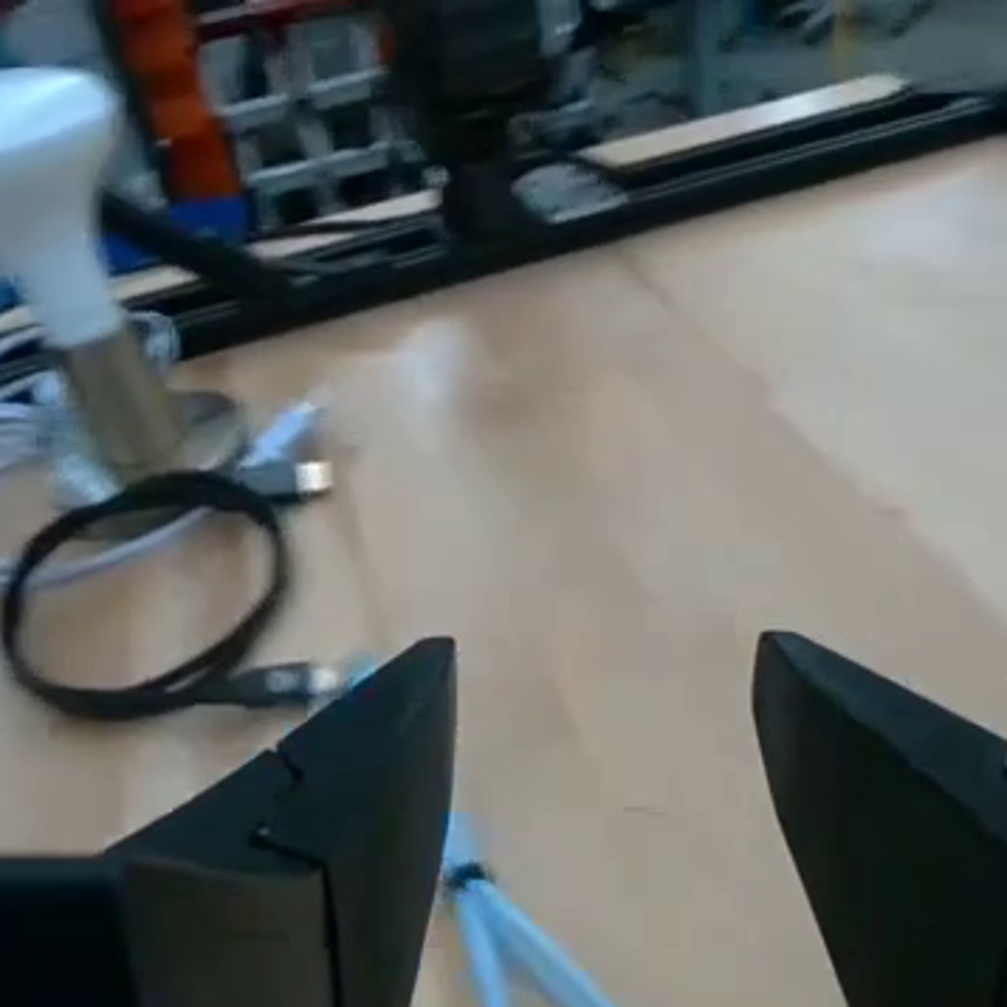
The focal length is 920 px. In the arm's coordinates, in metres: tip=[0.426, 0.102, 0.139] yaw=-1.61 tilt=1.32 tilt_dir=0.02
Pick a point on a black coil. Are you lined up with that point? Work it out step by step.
Black coil: pixel (145, 590)
Going straight down, the gripper lands: below the image
Error right in the image ≈ -0.193 m
Error up in the image ≈ 0.206 m
Image right, in the arm's axes = (cos(yaw), sin(yaw)) = (cos(-1.61), sin(-1.61)) = (-0.039, -0.999)
Image up, in the arm's axes = (-sin(yaw), cos(yaw)) = (0.999, -0.039)
Move = error right * image right + error up * image up = -0.193 * (-0.039, -0.999) + 0.206 * (0.999, -0.039) = (0.213, 0.185) m
Target = tip + move = (0.426, 0.102) + (0.213, 0.185) = (0.639, 0.287) m
Length of the move = sqrt(0.213^2 + 0.185^2) = 0.282 m
Lined up (within 0.02 m)? 0.282 >= 0.02, so no
